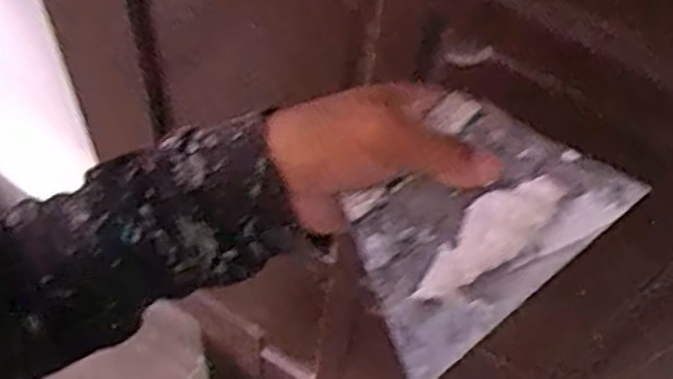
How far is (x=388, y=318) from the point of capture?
1.262 ft

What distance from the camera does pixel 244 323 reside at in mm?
1381

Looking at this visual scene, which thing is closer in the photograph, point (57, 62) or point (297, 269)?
point (297, 269)

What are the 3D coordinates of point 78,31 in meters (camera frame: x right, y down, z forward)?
(-0.481, -0.295, 1.490)

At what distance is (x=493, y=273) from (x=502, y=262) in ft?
0.034

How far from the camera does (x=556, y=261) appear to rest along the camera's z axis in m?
0.389

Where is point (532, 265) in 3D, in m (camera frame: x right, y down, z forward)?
(0.096, 0.037, 0.389)

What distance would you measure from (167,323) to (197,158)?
1074 millimetres

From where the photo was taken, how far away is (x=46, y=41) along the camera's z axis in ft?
5.052

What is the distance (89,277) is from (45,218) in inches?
1.71

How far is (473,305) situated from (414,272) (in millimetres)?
32

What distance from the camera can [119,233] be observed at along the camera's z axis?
0.406m

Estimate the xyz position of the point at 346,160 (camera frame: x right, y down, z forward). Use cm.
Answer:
(0.5, -1.4, 39.1)

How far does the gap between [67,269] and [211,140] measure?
99 mm

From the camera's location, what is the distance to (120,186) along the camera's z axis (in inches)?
16.05

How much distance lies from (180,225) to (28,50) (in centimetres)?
130.1

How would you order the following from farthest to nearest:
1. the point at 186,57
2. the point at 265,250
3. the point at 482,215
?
the point at 186,57
the point at 265,250
the point at 482,215

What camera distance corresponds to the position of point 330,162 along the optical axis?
39.1 cm

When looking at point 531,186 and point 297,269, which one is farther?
point 297,269

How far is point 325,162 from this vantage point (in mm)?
391

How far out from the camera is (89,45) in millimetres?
1522

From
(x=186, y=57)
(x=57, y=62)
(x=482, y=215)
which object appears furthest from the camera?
(x=57, y=62)
